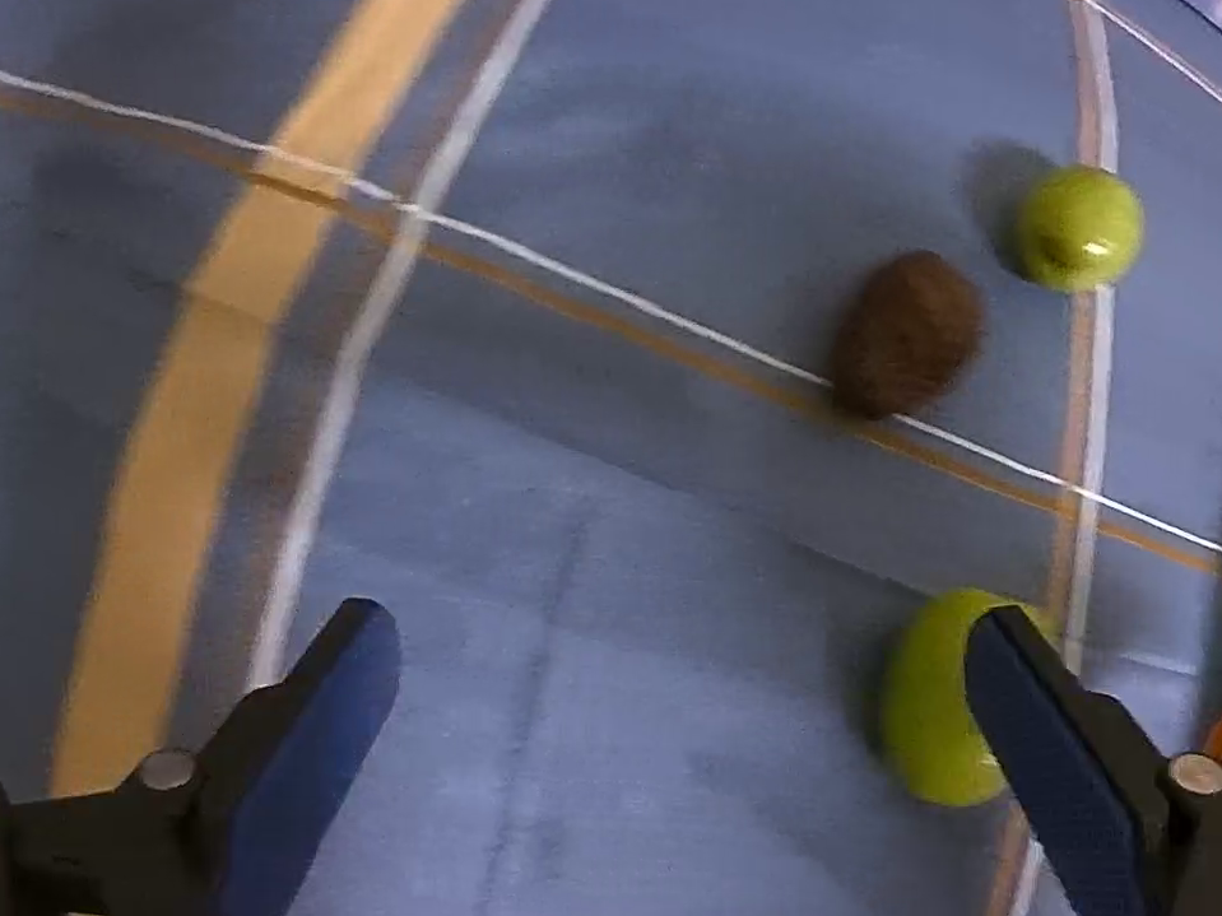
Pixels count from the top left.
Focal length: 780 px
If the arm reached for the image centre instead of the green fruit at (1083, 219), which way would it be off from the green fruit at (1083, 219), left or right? left
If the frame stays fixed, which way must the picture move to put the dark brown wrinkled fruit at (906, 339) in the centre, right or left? left
